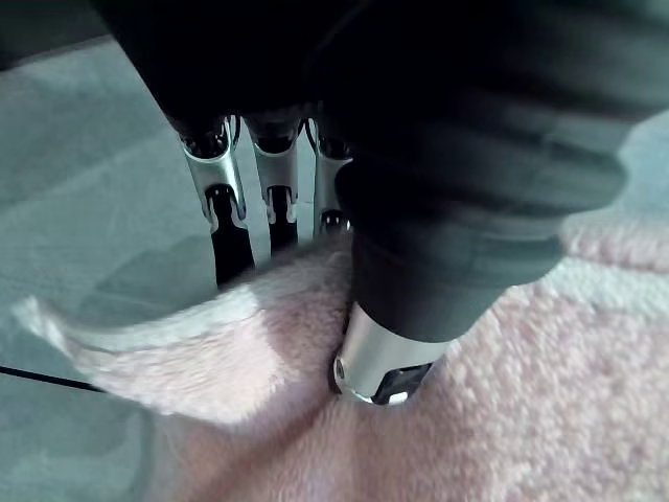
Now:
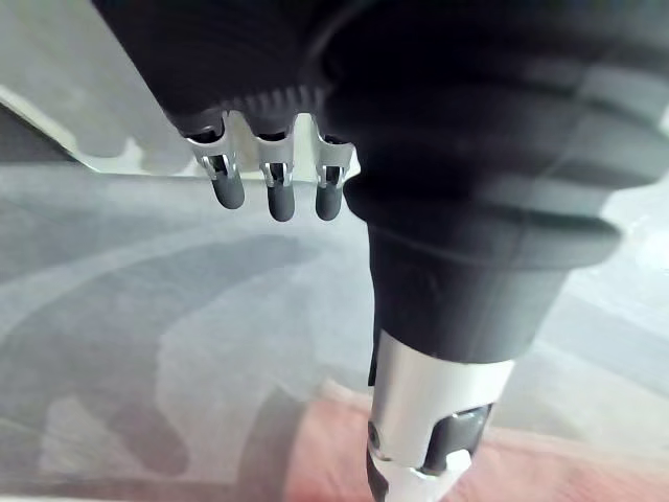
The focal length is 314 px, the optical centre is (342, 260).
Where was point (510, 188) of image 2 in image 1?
on the gripper
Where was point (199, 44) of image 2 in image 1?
on the gripper
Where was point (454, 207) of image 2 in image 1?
on the gripper
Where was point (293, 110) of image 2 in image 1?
on the gripper
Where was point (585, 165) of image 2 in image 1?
on the gripper
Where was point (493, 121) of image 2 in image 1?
on the gripper
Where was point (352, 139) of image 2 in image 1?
on the gripper
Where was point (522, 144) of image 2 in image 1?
on the gripper
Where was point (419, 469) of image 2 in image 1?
on the gripper
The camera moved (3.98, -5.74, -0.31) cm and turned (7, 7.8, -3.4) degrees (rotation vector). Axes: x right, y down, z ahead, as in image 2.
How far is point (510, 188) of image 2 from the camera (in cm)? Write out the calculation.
Same point in image 1: it moves with the camera, so can't triangulate
Estimated depth: about 4.6 cm
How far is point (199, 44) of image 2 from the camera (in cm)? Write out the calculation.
Same point in image 1: it moves with the camera, so can't triangulate
Estimated depth: about 5.9 cm
